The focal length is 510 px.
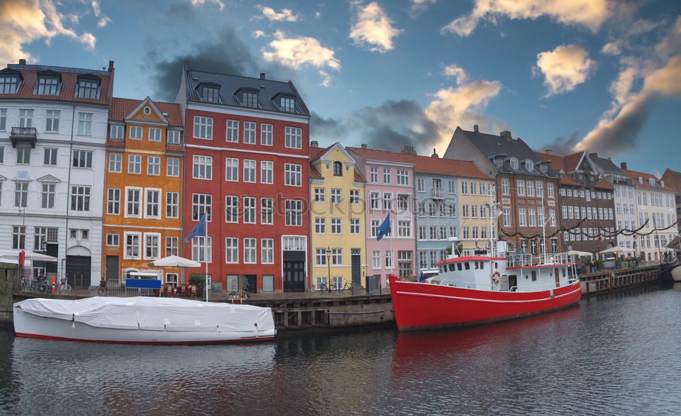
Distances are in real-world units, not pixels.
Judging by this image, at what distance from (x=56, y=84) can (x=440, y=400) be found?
130ft

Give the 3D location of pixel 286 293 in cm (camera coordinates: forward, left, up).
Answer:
(4131, 440, -697)

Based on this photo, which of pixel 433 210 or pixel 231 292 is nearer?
pixel 231 292

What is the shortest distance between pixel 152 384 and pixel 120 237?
2245 cm

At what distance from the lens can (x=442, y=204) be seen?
58.9 meters

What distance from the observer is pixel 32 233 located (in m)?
39.0

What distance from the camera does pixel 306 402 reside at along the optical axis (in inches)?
775

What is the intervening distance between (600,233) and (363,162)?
44.4m

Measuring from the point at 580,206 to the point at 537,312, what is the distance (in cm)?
3908

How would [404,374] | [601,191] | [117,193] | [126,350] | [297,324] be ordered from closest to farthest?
[404,374]
[126,350]
[297,324]
[117,193]
[601,191]

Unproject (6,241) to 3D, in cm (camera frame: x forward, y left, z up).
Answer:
(3828, 2514, -251)

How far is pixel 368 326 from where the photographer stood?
37438 mm

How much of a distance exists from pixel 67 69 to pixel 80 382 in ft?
107

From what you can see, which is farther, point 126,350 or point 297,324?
point 297,324

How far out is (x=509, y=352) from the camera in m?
28.3

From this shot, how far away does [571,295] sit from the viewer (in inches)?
1852

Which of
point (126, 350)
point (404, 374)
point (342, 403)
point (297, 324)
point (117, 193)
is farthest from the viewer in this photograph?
point (117, 193)

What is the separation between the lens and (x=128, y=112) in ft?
144

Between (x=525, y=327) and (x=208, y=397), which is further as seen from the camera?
(x=525, y=327)

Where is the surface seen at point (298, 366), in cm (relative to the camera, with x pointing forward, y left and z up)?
(2517, 207, -785)

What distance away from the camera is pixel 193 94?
45.6 m

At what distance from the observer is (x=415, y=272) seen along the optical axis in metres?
54.8

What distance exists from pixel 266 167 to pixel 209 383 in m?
27.7
